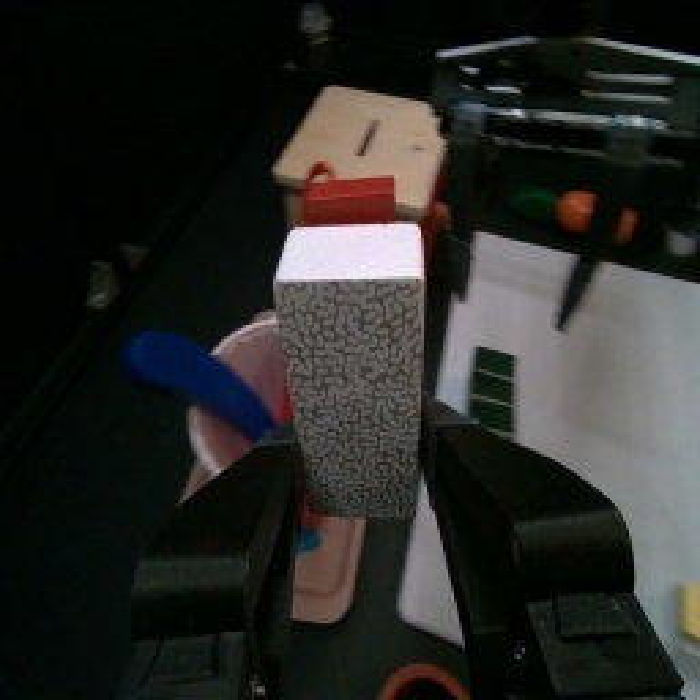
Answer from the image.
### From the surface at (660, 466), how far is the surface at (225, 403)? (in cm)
36.3 centimeters

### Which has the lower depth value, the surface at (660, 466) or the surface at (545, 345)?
The surface at (660, 466)

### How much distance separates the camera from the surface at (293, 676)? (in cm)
29.2 centimeters

